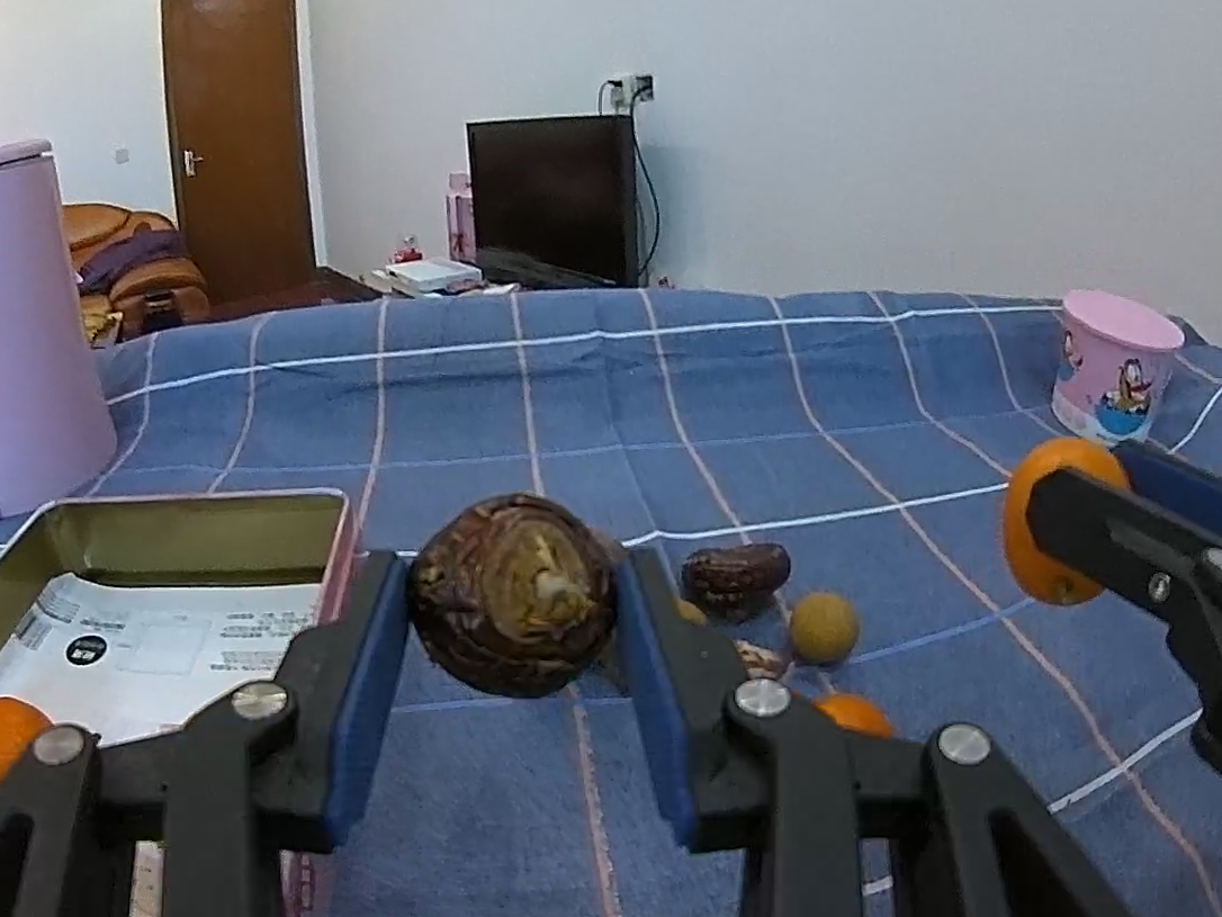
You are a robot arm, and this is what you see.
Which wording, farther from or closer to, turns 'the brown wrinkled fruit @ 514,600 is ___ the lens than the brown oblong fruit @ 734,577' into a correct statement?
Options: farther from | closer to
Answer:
closer to
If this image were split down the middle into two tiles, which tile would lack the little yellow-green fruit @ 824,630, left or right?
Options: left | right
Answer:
left
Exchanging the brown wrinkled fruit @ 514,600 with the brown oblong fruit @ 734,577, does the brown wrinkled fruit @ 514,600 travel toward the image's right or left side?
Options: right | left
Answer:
right
